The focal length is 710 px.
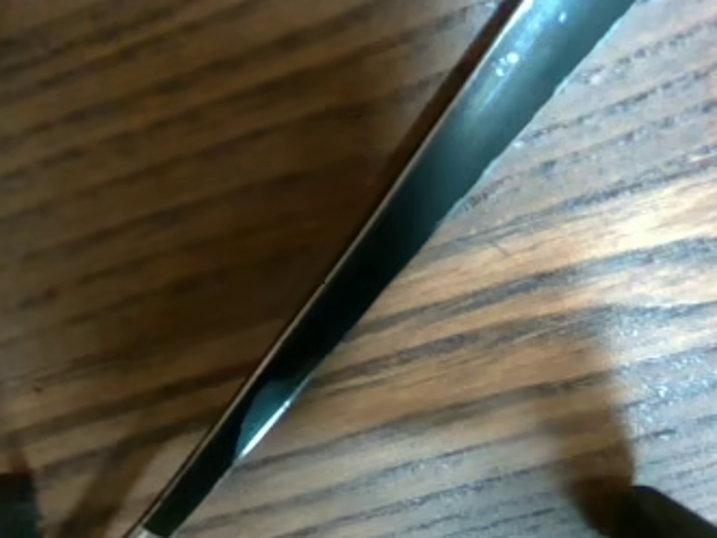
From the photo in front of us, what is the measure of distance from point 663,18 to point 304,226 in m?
0.045

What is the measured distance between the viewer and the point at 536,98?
3.07 inches

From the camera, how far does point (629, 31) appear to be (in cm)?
7.6

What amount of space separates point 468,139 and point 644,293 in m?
0.030

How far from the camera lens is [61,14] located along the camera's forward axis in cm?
7.2

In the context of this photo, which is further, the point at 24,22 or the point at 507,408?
the point at 507,408

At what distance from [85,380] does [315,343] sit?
0.030 meters

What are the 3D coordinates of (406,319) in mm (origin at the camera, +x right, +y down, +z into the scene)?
(6, 6, 87)

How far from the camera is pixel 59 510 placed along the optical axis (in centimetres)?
9.6

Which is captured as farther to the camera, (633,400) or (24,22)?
(633,400)

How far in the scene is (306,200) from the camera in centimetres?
8.1

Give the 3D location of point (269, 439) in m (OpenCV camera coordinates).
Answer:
(-0.012, 0.022, 0.093)

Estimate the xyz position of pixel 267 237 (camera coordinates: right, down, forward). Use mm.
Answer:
(-11, -4, 83)

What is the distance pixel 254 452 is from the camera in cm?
9.4

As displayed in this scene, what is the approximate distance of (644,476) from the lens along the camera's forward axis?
0.321 feet

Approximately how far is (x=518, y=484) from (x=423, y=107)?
0.053 m

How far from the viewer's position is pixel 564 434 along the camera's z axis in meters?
0.095

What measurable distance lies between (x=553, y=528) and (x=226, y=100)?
73 mm

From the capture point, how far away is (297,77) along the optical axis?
0.076 m

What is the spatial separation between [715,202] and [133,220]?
68 millimetres
